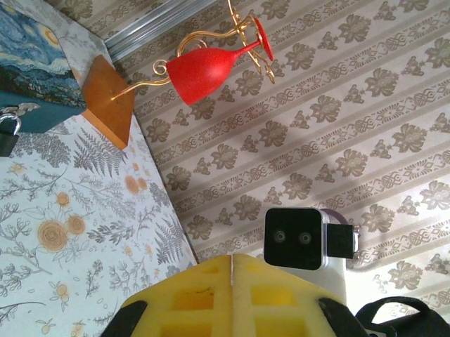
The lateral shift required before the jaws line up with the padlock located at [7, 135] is 0.246 m left.
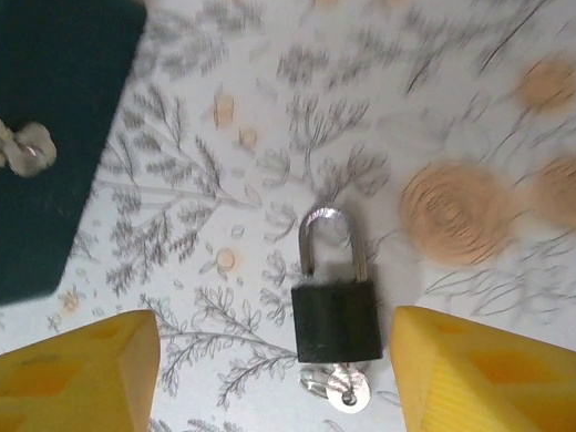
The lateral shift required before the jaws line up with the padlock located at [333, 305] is 0.023 m right.
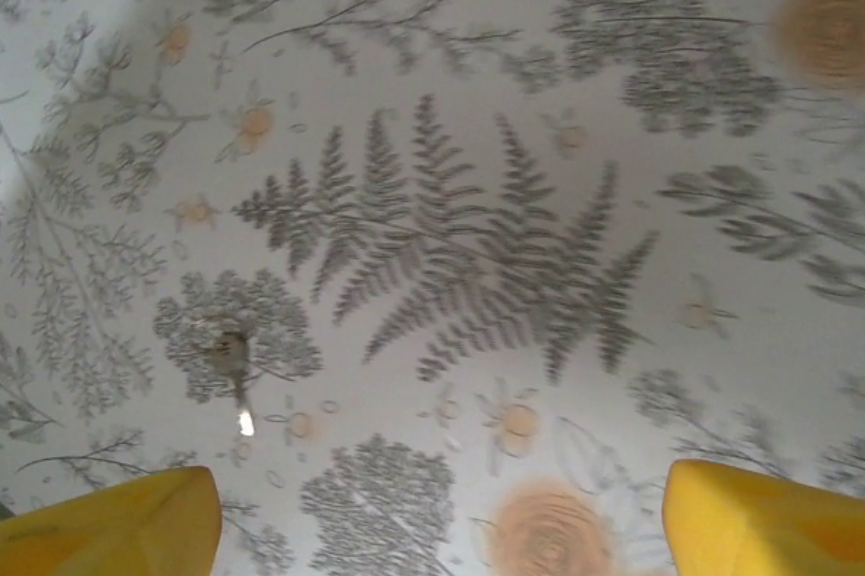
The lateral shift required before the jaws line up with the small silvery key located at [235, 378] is 0.078 m left.
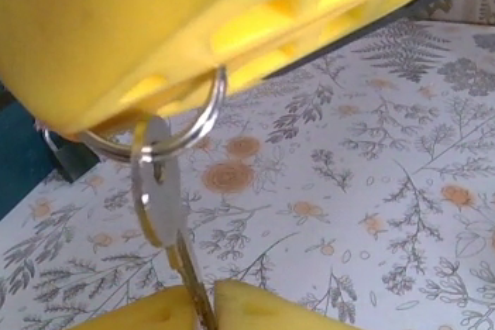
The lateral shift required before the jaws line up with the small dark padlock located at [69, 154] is 0.102 m left.
